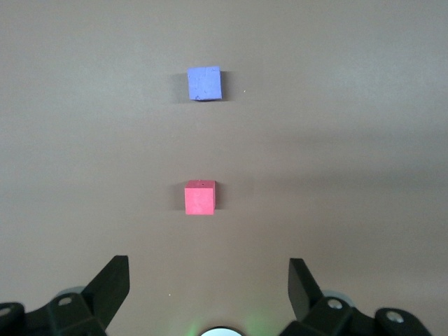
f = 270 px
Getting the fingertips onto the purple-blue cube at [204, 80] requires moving 1.2 inches left, 8.0 inches up and 14.6 inches forward.
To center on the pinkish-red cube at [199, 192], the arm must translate left.
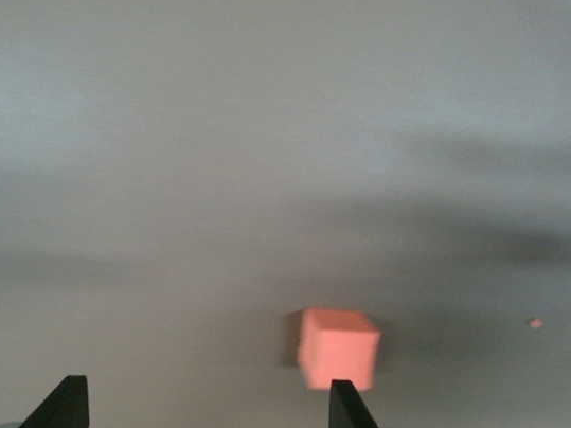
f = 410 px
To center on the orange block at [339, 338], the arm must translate right.
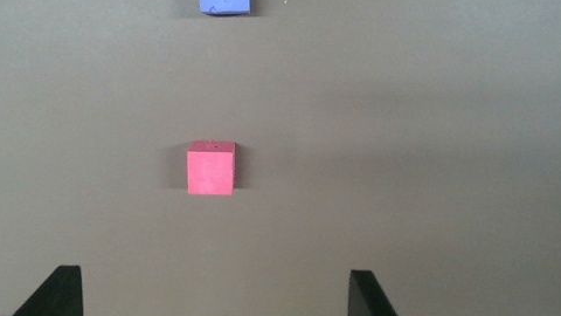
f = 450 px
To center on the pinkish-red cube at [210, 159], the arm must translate left.
